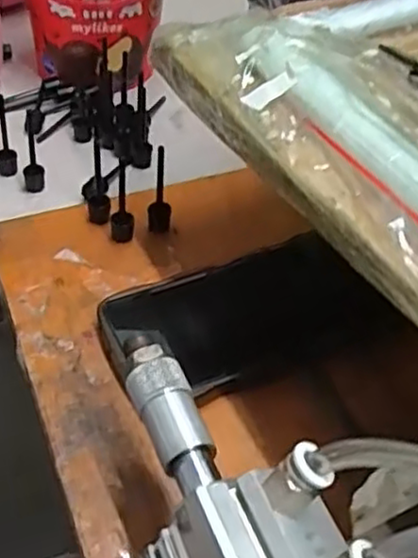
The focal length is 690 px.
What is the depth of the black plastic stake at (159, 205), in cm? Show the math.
Endpoints: (160, 145), (160, 235)
Physical size ≈ 5.7 cm
Size in the image = 235 - 145 = 90 px
Depth = focal length · physical size / size in the image = 690 · 5.7 / 90 = 43.7 cm
